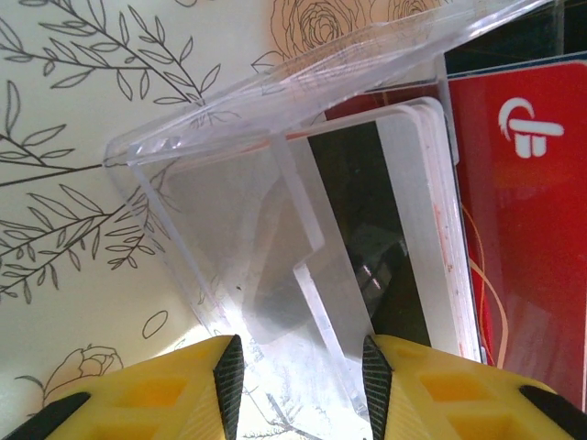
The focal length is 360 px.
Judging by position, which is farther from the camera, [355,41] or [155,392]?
[355,41]

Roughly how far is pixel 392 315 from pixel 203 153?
58mm

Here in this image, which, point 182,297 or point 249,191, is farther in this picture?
point 182,297

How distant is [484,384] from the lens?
0.209 feet

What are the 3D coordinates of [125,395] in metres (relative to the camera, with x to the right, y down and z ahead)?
(-0.031, 0.031, 0.063)

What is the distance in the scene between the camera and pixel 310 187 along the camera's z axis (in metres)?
0.072

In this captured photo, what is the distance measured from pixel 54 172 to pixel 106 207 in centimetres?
1.3

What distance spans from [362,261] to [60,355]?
0.073m

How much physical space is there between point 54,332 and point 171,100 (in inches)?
2.37

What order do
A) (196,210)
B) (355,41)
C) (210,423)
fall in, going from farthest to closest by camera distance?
(355,41)
(196,210)
(210,423)

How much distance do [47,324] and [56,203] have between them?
28mm

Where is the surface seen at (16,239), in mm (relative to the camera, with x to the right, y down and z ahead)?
(-58, 4, 73)

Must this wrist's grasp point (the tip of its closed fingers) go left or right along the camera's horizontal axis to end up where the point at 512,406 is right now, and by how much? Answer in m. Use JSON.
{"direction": "right", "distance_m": 0.033}

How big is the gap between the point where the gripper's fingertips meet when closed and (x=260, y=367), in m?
0.027

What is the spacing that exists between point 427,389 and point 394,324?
2.0cm

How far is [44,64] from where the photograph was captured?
70 millimetres

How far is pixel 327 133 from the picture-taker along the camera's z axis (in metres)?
0.066

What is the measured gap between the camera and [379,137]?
0.062 meters

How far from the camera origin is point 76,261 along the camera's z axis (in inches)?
3.17

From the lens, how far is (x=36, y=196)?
7.4cm

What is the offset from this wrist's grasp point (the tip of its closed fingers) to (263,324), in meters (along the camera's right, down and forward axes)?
(-0.011, -0.006, 0.002)

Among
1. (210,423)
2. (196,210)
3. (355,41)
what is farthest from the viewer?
(355,41)

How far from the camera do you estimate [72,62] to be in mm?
73

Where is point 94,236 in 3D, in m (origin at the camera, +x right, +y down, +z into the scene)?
(-0.047, 0.004, 0.082)

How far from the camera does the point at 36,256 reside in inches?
2.98

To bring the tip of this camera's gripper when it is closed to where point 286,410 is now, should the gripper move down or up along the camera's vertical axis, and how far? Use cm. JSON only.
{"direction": "down", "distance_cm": 3.2}
